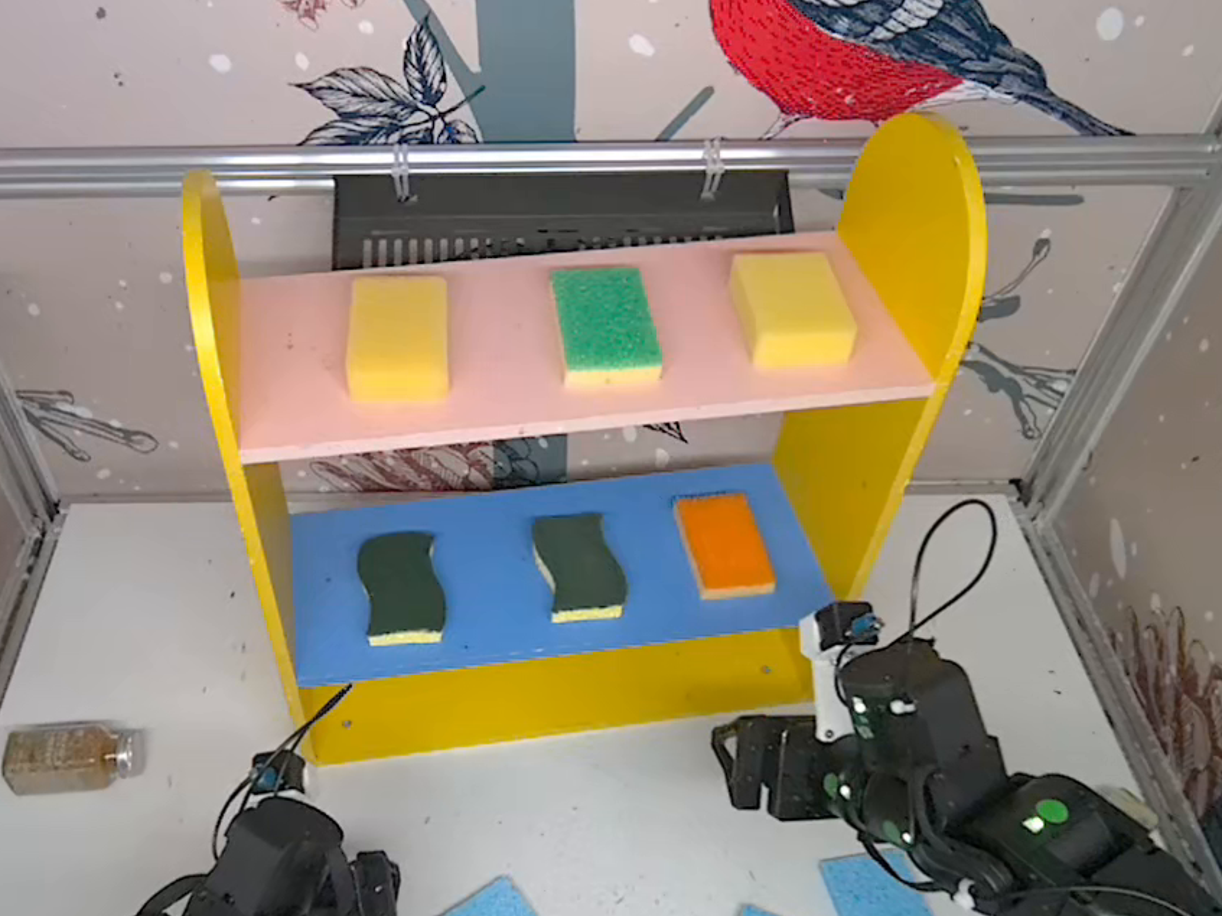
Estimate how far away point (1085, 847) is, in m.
0.545
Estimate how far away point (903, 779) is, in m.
0.604
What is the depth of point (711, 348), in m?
0.754
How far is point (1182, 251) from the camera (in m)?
0.996
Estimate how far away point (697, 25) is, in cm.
88.8
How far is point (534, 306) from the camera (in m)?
0.782
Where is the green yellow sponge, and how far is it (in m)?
(608, 341), 0.739 m
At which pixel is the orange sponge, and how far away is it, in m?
(729, 557), 0.967 m
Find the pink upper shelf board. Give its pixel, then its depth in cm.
(502, 352), 75.8 cm
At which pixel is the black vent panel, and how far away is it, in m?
(380, 222), 0.956 m
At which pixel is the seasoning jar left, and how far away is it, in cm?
(56, 758), 96.1 cm
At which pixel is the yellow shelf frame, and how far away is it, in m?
(931, 235), 0.681 m
